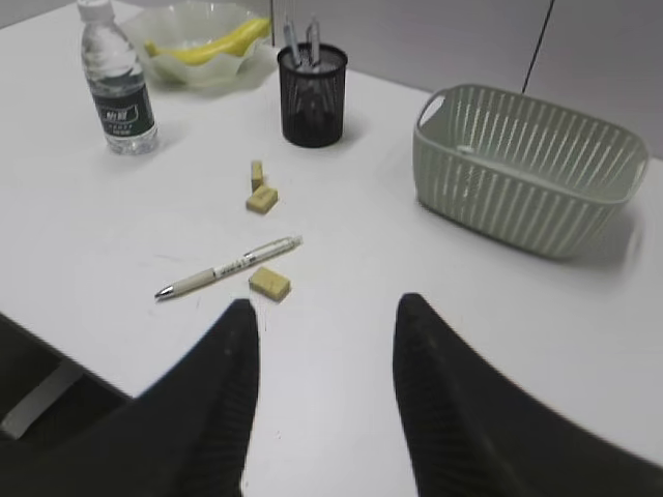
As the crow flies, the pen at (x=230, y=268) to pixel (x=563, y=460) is 42 cm.
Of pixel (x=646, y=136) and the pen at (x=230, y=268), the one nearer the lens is the pen at (x=230, y=268).
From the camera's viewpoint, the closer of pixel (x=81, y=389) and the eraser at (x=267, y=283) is the eraser at (x=267, y=283).
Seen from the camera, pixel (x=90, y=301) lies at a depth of 44 cm.
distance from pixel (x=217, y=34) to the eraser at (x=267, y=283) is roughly 53 cm
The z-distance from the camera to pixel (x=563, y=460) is 6 cm.
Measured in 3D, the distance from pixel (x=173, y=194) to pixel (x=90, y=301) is 15 cm.
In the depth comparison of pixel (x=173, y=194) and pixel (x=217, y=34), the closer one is pixel (x=173, y=194).
